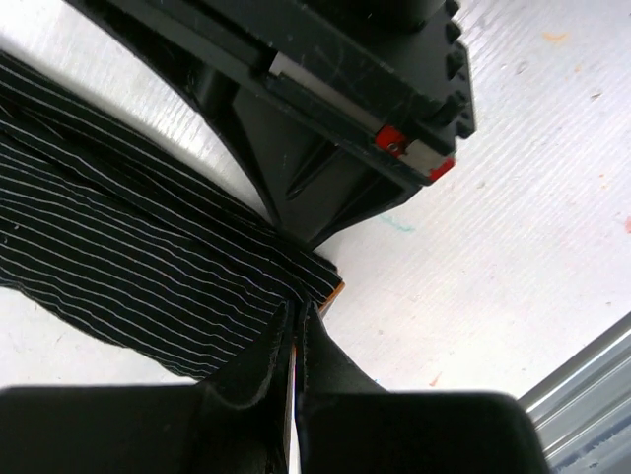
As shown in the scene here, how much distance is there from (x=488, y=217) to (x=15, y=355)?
0.830 ft

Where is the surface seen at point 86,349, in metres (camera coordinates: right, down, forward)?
(-0.125, 0.058, 0.202)

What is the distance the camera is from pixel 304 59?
0.078 m

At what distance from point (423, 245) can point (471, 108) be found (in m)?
0.097

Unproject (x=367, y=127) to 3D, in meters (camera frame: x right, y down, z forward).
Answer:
(0.011, -0.026, 0.090)

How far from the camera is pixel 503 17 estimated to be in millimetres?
146

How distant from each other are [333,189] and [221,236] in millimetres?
72

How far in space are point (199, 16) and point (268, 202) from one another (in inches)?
2.82

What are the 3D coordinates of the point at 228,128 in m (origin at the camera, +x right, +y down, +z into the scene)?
(-0.028, -0.034, 0.117)

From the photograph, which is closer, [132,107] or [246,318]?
[132,107]

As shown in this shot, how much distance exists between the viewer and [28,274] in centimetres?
17.7

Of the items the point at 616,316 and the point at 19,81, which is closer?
the point at 19,81

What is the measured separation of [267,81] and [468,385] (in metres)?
0.214

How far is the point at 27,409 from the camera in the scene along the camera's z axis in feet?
0.105

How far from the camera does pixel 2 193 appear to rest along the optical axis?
162 mm

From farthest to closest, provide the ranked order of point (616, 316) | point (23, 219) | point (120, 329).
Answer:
point (616, 316)
point (120, 329)
point (23, 219)

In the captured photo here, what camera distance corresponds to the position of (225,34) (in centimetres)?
8.2

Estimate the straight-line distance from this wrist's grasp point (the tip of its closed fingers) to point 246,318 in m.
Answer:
0.058

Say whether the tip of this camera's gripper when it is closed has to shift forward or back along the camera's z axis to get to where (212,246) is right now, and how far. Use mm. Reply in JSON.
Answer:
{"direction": "forward", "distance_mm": 32}

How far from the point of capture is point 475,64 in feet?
0.502

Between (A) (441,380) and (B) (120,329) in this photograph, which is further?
(A) (441,380)

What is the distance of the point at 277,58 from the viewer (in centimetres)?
8.4

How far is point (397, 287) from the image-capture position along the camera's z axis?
7.76 inches

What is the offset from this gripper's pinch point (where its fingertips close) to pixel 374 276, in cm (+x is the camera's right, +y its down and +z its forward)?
(3.4, -0.6, 4.5)

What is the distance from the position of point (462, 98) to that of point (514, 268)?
0.136 meters

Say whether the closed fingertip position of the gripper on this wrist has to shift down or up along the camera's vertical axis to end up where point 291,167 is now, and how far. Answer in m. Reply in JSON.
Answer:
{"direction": "up", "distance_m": 0.048}

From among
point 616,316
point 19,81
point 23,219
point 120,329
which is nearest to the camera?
point 19,81
